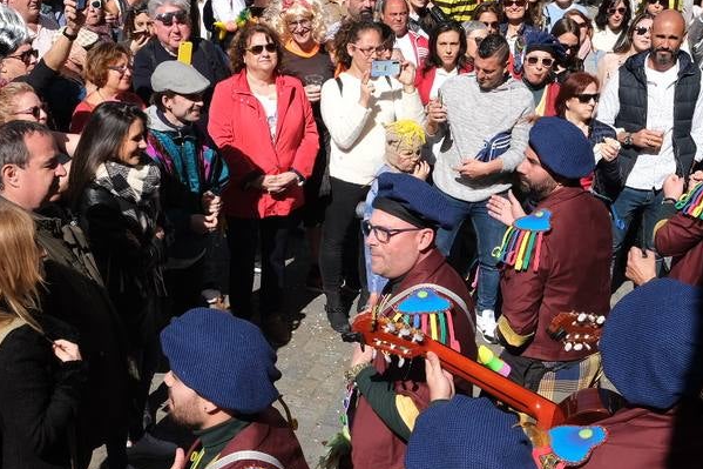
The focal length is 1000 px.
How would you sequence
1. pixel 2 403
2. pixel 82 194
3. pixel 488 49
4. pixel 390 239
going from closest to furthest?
pixel 2 403
pixel 390 239
pixel 82 194
pixel 488 49

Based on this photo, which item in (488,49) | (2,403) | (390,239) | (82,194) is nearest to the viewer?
(2,403)

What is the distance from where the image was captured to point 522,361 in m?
4.29

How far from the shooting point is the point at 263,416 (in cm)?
267

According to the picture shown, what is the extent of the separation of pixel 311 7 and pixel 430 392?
14.0 feet

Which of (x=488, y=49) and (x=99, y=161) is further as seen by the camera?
(x=488, y=49)

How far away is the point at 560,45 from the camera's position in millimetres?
7422

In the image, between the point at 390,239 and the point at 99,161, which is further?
the point at 99,161

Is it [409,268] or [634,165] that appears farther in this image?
[634,165]

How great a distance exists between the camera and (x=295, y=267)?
7.61 m

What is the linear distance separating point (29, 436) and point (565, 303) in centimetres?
223

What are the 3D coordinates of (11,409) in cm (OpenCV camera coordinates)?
(-104, 54, 303)

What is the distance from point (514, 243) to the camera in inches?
163

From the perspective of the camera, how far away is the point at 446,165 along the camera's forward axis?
20.1ft

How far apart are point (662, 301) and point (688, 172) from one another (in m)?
3.89

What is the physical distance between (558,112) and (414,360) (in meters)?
3.73

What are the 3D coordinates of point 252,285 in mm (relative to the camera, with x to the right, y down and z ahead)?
(-662, 343, 6710)

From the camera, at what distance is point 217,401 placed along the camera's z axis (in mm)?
2563

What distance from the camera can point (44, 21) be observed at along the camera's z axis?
25.8ft

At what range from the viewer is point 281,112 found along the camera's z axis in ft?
19.2

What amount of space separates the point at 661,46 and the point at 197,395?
4692mm

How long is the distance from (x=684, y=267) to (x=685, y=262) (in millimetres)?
23

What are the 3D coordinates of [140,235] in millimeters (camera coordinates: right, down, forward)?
(-980, 9, 4640)
